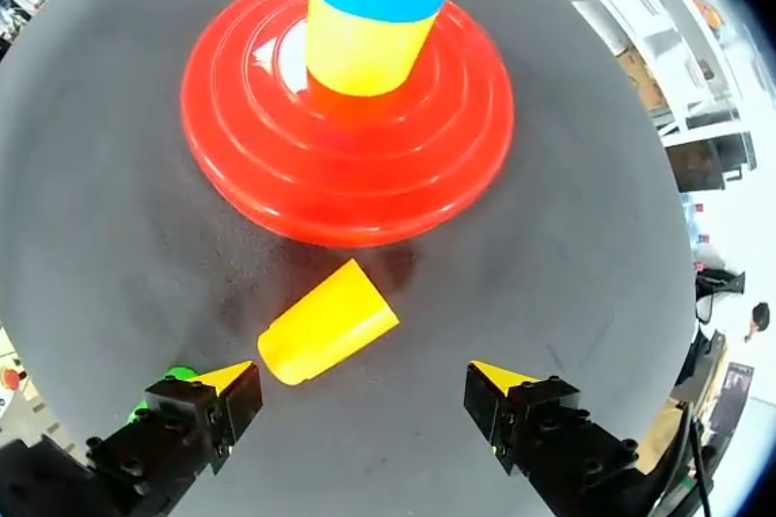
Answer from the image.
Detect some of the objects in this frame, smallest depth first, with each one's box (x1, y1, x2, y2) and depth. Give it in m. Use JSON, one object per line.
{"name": "yellow plastic cup", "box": [258, 259, 399, 385], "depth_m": 0.102}
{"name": "green plastic object", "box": [128, 366, 198, 423], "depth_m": 0.114}

